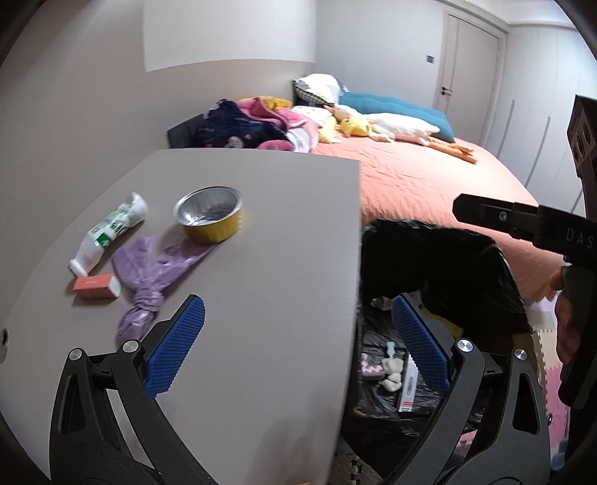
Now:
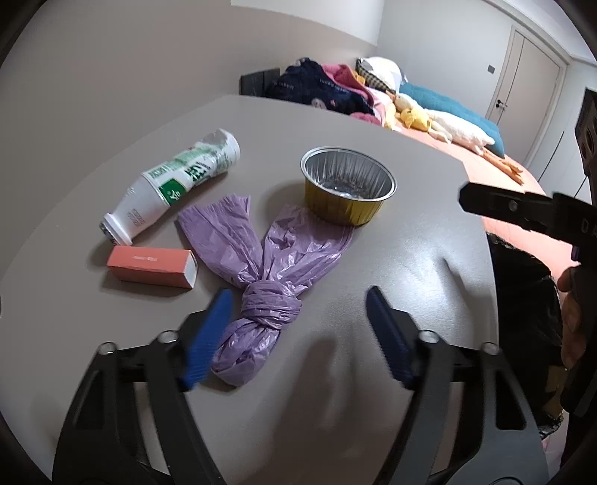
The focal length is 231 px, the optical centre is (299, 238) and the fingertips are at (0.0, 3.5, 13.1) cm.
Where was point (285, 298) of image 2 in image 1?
[150, 292]
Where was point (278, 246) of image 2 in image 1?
[160, 264]
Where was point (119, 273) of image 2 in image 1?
[81, 294]
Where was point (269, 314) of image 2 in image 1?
[141, 301]
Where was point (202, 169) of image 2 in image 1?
[120, 224]
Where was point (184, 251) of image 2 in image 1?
[110, 275]
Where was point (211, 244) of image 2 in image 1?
[126, 269]
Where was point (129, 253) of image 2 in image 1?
[84, 281]
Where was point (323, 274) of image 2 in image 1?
[177, 277]
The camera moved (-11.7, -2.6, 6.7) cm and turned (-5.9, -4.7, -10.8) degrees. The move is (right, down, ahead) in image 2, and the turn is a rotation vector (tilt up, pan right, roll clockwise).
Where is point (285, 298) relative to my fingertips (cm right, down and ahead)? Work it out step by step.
Same point in image 1: (150, 292)
Lens distortion: too large to triangulate
Depth by eye: about 12.0 cm
Right of the camera = (x - centre x) * depth / focal length = (285 - 299) * 12.0 / 231 = -0.7 cm
Down from the camera = (y - centre y) * depth / focal length = (298 - 238) * 12.0 / 231 = 3.1 cm
Offset = (right, down, depth) - fingertips = (-0.7, 3.1, 12.0) - (0.0, 3.5, 13.1) = (-0.7, -0.4, -1.1) cm
Is that point where the fingertips would close? yes
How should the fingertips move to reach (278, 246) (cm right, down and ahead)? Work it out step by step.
Same point in image 1: (160, 264)
Lens distortion: too large to triangulate
Depth by eye: about 16.0 cm
Right of the camera = (x - centre x) * depth / focal length = (278 - 299) * 16.0 / 231 = -1.5 cm
Down from the camera = (y - centre y) * depth / focal length = (246 - 238) * 16.0 / 231 = 0.6 cm
Offset = (right, down, depth) - fingertips = (-1.5, 0.6, 16.0) - (0.0, 3.5, 13.1) = (-1.5, -2.9, 2.9) cm
Is that point where the fingertips would close? no
